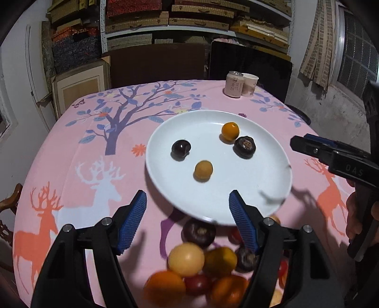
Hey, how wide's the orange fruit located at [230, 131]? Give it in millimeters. That'd be about 37 millimeters.
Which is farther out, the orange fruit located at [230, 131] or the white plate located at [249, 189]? The farther one is the orange fruit.
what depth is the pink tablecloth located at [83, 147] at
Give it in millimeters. Its depth is about 263 millimeters.
